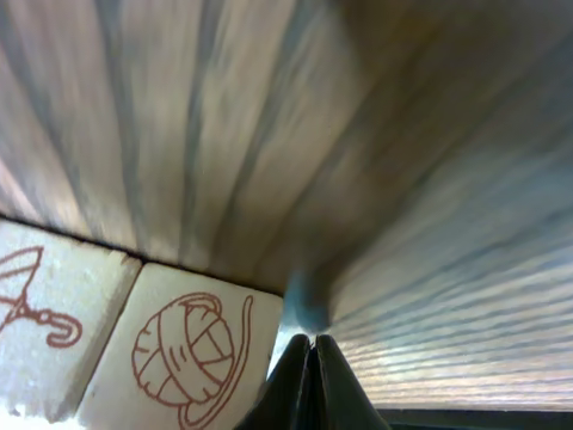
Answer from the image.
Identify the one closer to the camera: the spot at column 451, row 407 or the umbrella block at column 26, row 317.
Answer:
The umbrella block at column 26, row 317, it seems.
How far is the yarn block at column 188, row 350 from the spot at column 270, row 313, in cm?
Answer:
Somewhere around 1.7 centimeters.
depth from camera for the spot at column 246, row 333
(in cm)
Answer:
The spot at column 246, row 333 sits about 7.9 centimeters away.
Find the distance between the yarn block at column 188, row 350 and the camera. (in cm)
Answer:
The camera is 7.7 centimeters from the yarn block at column 188, row 350.
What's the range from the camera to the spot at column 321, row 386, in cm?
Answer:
6.8 centimeters from the camera.
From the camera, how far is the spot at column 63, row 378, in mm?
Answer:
I'd estimate 74 millimeters.
